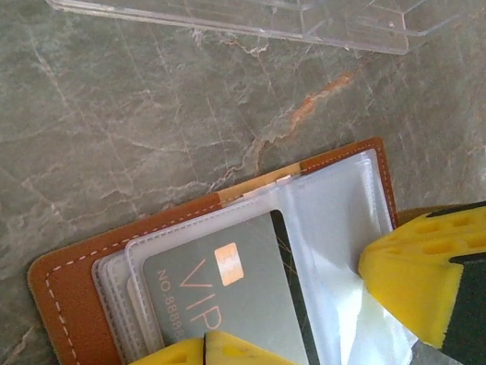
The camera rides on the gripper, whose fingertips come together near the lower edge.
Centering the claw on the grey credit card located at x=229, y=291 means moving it 0.006 meters to the right and 0.004 meters up.
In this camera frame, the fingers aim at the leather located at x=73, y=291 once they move up.
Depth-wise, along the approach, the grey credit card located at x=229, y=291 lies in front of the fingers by 0.021 meters.
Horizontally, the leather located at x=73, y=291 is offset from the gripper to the left.
